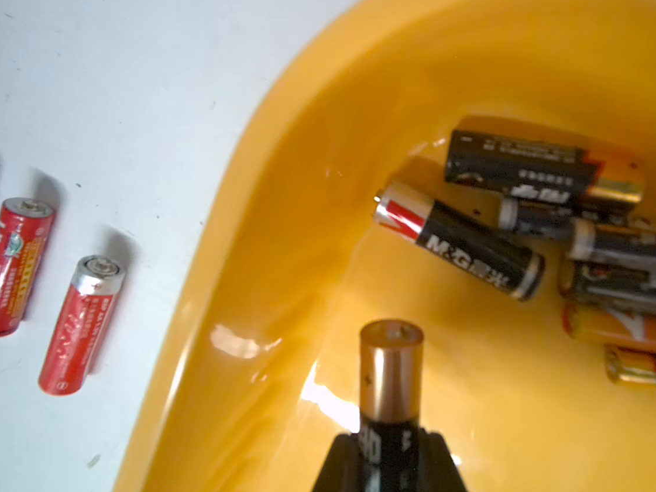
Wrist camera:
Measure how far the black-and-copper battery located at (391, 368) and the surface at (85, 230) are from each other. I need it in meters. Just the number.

0.121

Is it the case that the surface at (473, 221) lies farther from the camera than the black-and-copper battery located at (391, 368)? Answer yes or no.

Yes

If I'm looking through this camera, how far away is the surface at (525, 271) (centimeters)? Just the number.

9.7

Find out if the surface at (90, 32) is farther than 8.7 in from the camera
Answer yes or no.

No

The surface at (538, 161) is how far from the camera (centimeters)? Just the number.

9.1

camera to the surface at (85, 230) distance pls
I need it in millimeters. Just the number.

148

